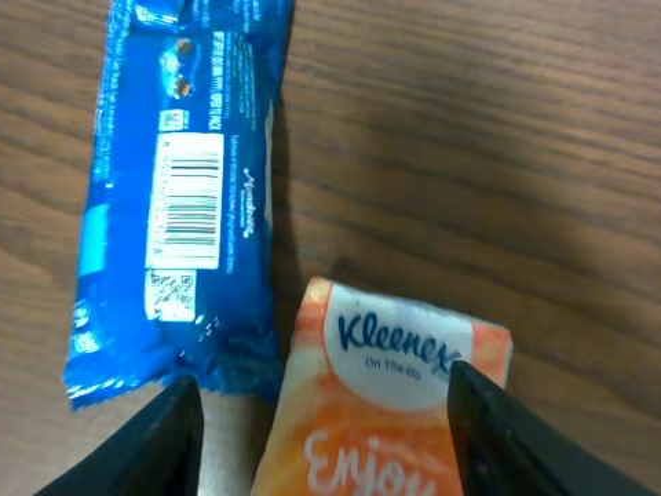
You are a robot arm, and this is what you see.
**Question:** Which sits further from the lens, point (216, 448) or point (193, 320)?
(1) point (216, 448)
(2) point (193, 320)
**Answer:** 1

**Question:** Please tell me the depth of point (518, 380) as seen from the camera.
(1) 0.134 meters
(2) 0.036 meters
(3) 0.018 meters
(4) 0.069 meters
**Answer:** 1

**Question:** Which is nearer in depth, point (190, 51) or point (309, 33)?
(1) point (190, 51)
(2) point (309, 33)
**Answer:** 1

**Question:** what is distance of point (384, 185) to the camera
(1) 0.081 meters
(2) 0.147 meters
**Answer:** 2

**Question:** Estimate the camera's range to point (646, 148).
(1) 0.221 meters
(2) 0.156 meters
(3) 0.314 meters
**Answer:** 2

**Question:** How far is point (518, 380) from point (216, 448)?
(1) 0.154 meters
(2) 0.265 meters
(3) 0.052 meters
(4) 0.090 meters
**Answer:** 4

